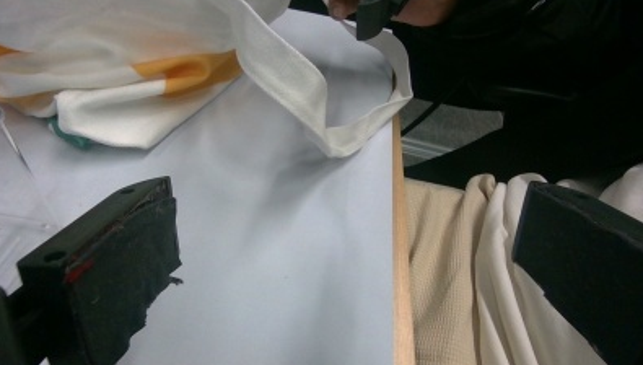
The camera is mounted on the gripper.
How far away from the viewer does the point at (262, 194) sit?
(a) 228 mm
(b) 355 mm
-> (a)
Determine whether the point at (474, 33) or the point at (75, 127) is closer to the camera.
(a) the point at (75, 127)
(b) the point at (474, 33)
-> (a)
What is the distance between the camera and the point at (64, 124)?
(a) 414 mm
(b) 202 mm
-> (b)
